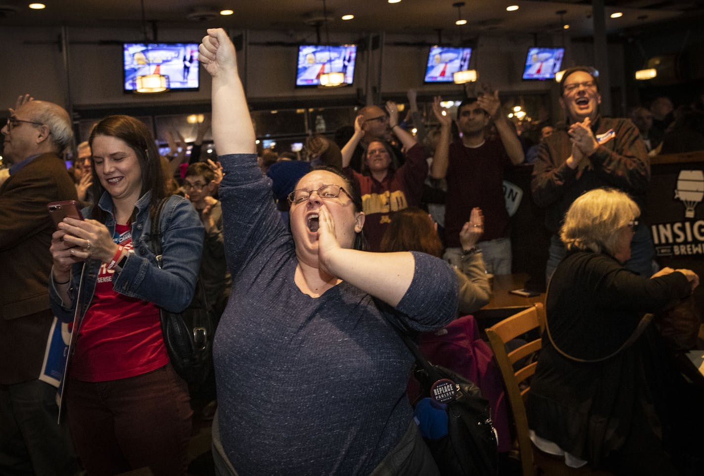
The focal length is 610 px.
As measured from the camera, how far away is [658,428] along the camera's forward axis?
2.29m

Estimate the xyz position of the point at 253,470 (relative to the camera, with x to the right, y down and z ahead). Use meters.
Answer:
(-0.23, 0.54, 1.42)

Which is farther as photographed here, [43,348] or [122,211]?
[43,348]

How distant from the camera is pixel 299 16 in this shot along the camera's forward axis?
9234 mm

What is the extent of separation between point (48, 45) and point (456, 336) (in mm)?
8459

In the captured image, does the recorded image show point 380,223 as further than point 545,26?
No

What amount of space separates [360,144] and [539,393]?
9.34 ft

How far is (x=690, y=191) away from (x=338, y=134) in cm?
269

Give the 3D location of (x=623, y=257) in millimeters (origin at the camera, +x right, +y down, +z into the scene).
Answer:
(1141, 82, 2557)

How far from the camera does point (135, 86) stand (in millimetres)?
8766

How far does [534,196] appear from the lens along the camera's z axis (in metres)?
3.45

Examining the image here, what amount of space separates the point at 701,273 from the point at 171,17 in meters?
7.63

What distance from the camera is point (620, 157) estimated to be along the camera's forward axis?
315 cm

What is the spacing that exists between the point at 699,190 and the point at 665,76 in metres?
10.2

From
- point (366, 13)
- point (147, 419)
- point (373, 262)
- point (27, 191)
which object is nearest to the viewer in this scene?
point (373, 262)

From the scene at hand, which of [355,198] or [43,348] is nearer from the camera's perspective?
[355,198]

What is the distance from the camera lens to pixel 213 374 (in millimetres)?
2543

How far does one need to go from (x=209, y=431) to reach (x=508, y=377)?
7.63 ft

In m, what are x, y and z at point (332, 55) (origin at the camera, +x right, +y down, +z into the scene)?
(-0.32, -3.05, 10.15)

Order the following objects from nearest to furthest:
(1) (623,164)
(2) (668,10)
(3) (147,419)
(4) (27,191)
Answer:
(3) (147,419) → (4) (27,191) → (1) (623,164) → (2) (668,10)

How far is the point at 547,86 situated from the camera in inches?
504

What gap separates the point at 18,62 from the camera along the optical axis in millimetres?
8539

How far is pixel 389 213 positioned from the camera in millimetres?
4023
